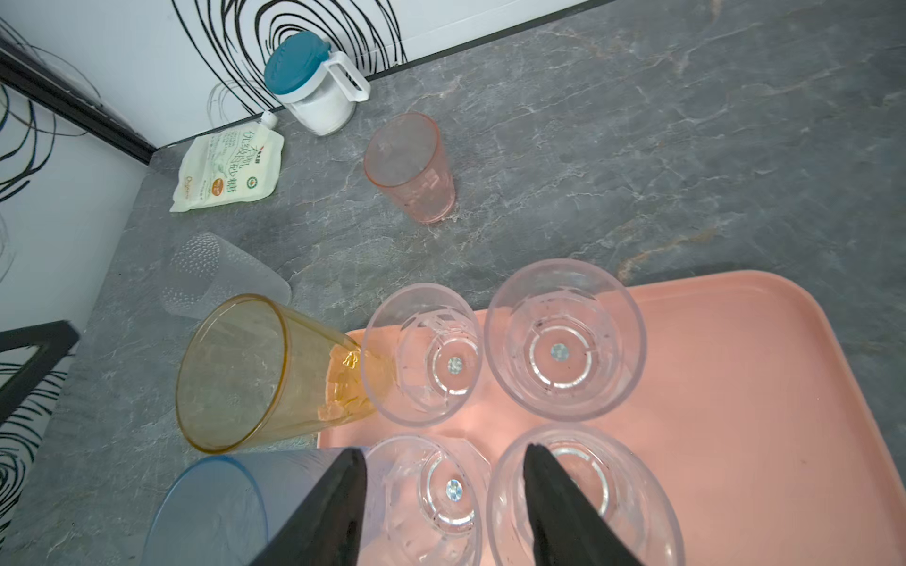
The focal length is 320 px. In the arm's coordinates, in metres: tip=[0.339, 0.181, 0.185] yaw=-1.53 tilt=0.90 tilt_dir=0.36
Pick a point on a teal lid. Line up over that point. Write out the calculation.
Teal lid: at (294, 62)
Spot straight below the gripper: (522, 431)
Error right in the picture ~ -0.217 m
Error up in the picture ~ 0.378 m
Picture right, in the arm's axes = (cos(yaw), sin(yaw)) = (cos(-1.53), sin(-1.53)) = (0.041, -0.999)
Picture up, in the arm's axes = (-sin(yaw), cos(yaw)) = (0.999, 0.041)
Move = error right * picture right + error up * picture up = -0.217 * (0.041, -0.999) + 0.378 * (0.999, 0.041) = (0.369, 0.232) m
Target = tip + move = (0.339, 0.181) + (0.369, 0.232) = (0.708, 0.413) m
Length of the move = sqrt(0.369**2 + 0.232**2) = 0.436 m
Lined up already (within 0.02 m)? 0.436 >= 0.02, so no
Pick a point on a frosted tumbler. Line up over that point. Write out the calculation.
Frosted tumbler: at (212, 272)
Spot straight below the gripper: (522, 431)
Error right in the picture ~ -0.247 m
Error up in the picture ~ 0.125 m
Picture right, in the arm's axes = (cos(yaw), sin(yaw)) = (cos(-1.53), sin(-1.53)) = (0.041, -0.999)
Picture up, in the arm's axes = (-sin(yaw), cos(yaw)) = (0.999, 0.041)
Move = error right * picture right + error up * picture up = -0.247 * (0.041, -0.999) + 0.125 * (0.999, 0.041) = (0.115, 0.252) m
Target = tip + move = (0.339, 0.181) + (0.115, 0.252) = (0.454, 0.433) m
Length of the move = sqrt(0.115**2 + 0.252**2) = 0.277 m
Lined up already (within 0.02 m)? 0.277 >= 0.02, so no
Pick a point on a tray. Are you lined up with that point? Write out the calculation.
Tray: at (747, 421)
Spot straight below the gripper: (522, 431)
Error right in the picture ~ 0.142 m
Error up in the picture ~ 0.007 m
Picture right, in the arm's axes = (cos(yaw), sin(yaw)) = (cos(-1.53), sin(-1.53)) = (0.041, -0.999)
Picture up, in the arm's axes = (-sin(yaw), cos(yaw)) = (0.999, 0.041)
Move = error right * picture right + error up * picture up = 0.142 * (0.041, -0.999) + 0.007 * (0.999, 0.041) = (0.013, -0.142) m
Target = tip + move = (0.339, 0.181) + (0.013, -0.142) = (0.352, 0.039) m
Length of the move = sqrt(0.013**2 + (-0.142)**2) = 0.143 m
Lined up (within 0.02 m)? 0.143 >= 0.02, so no
